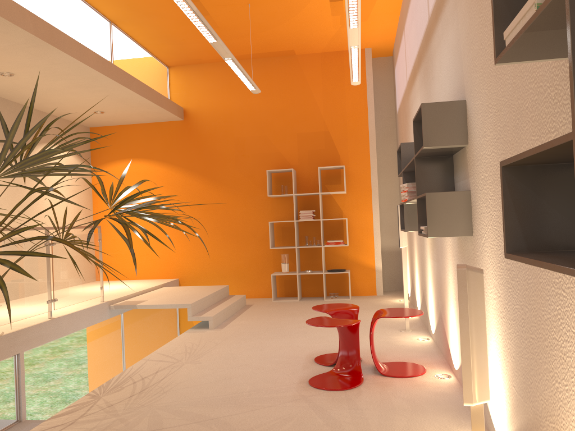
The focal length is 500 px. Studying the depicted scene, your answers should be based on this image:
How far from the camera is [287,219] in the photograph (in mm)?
7918

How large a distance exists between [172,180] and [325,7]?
12.1ft

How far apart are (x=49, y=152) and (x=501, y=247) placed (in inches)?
84.6

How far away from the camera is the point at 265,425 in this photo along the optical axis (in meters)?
2.92

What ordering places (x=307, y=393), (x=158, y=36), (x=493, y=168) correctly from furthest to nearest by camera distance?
(x=158, y=36) > (x=307, y=393) > (x=493, y=168)

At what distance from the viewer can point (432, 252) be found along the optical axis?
458cm

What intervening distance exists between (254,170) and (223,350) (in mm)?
3842

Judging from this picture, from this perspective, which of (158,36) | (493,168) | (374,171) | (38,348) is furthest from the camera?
(374,171)

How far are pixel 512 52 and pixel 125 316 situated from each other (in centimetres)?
602

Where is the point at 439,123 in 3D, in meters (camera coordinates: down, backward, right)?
(-0.54, -2.90, 0.89)

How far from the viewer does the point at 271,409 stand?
10.4ft

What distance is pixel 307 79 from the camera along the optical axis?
7892 mm

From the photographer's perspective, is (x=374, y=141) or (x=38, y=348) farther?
(x=374, y=141)

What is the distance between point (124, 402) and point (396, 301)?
4555mm

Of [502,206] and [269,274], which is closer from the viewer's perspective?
[502,206]

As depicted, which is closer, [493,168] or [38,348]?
[493,168]

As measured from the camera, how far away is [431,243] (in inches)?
181

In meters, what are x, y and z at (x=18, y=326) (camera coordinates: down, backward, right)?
(1.01, -4.51, -2.44)

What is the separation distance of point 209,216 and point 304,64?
2.88 m

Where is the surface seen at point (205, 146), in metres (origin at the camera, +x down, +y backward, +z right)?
(-1.13, -8.12, -1.34)

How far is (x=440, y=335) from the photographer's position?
14.1 feet

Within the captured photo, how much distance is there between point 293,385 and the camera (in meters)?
3.62

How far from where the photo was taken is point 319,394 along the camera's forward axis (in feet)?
11.1
